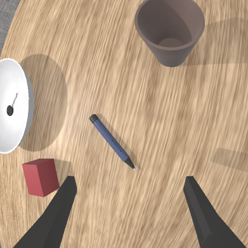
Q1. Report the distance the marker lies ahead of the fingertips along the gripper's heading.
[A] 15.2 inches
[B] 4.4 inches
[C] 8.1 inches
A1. [B] 4.4 inches

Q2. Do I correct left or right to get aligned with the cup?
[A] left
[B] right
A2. [B] right

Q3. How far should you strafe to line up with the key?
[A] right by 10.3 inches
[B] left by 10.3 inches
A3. [B] left by 10.3 inches

